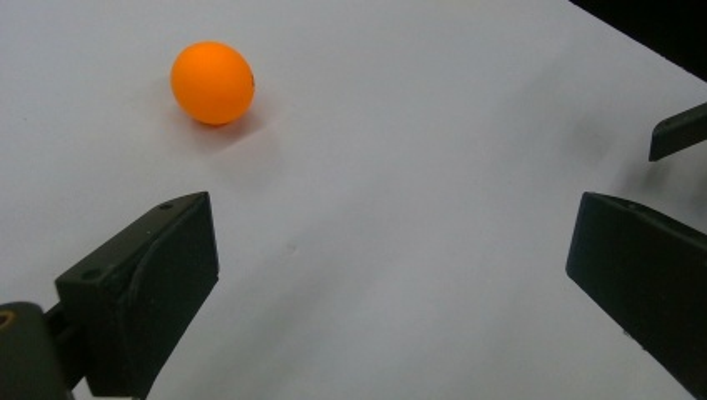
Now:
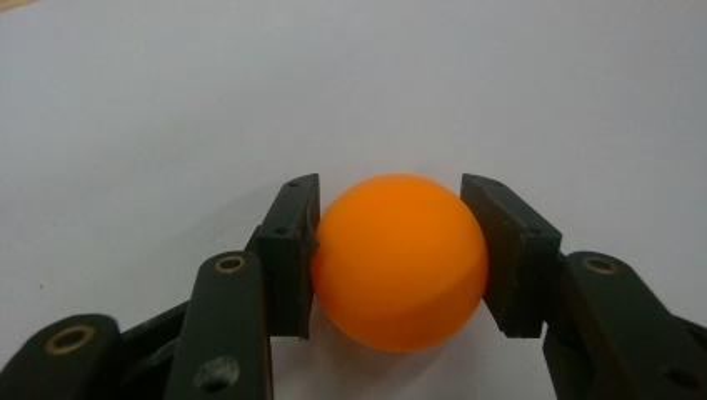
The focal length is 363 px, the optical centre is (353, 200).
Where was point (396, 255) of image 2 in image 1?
[220, 75]
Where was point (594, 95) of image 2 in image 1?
[368, 38]
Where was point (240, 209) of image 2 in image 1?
[147, 87]
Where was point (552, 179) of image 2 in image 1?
[335, 77]
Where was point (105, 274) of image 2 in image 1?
[64, 116]
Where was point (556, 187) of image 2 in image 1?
[336, 81]
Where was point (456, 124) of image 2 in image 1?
[281, 50]
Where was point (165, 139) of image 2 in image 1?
[95, 53]
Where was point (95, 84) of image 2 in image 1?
[41, 22]
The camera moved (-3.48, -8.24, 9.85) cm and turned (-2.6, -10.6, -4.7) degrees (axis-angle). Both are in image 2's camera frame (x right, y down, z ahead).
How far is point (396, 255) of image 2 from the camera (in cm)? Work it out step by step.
Same point in image 1: (220, 75)
Lens distortion: small
With the camera's turn undone = (220, 75) rotated by (2.6, 10.6, 4.7) degrees = (301, 55)
Parallax in y = 55 - 255 = -200 px
Pixels from centre = 55 - 200 = -145 px
Depth = (focal length * move down - pixels from centre * move ahead) / parallax = (363 * (-8.24) - (-145) * 9.85) / (-200) = (-2991.12 - (-1428.25)) / (-200) = -1562.87 / (-200) = 7.8 cm
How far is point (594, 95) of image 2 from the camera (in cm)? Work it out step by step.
Same point in image 1: (368, 38)
Lens distortion: small
With the camera's turn undone = (368, 38) rotated by (2.6, 10.6, 4.7) degrees = (452, 17)
Parallax in x = 452 - 594 = -142 px
Pixels from centre = 452 - 353 = 99 px
Depth = (focal length * move right - pixels from centre * move ahead) / parallax = (363 * (-3.48) - 99 * 9.85) / (-142) = (-1263.24 - 975.15) / (-142) = -2238.39 / (-142) = 15.8 cm
